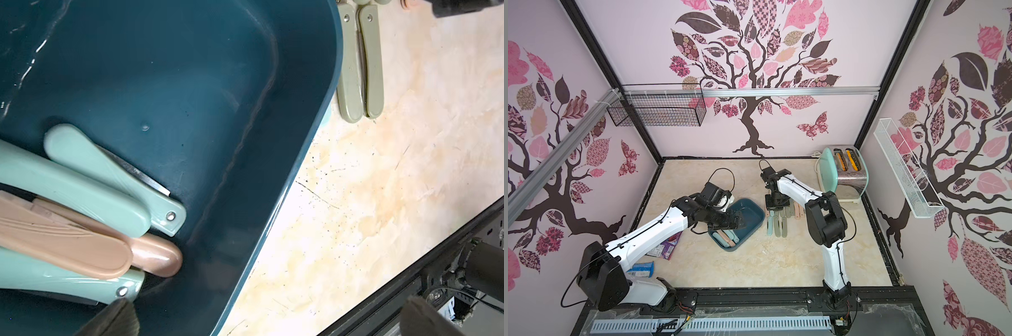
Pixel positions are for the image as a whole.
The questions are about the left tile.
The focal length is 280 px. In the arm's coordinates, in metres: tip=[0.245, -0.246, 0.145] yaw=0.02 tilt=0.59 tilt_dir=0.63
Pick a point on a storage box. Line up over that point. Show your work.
Storage box: at (163, 35)
Going straight down, the gripper lands at: (181, 213)
Error right in the picture: about -0.006 m
Error up in the picture: about 0.112 m
Picture right, in the arm's axes = (cos(yaw), sin(yaw)) = (cos(0.02), sin(0.02)) = (1.000, 0.020)
Picture up, in the arm's axes = (-sin(yaw), cos(yaw)) = (-0.020, 1.000)
Move = error right * picture right + error up * picture up = -0.006 * (1.000, 0.020) + 0.112 * (-0.020, 1.000) = (-0.008, 0.112) m
Goal = tip + move = (0.245, -0.246) + (-0.008, 0.112) = (0.237, -0.134) m
Distance to move = sqrt((-0.008)^2 + 0.112^2) = 0.112 m
Lined up to begin with (within 0.02 m)? 0.112 >= 0.02, so no
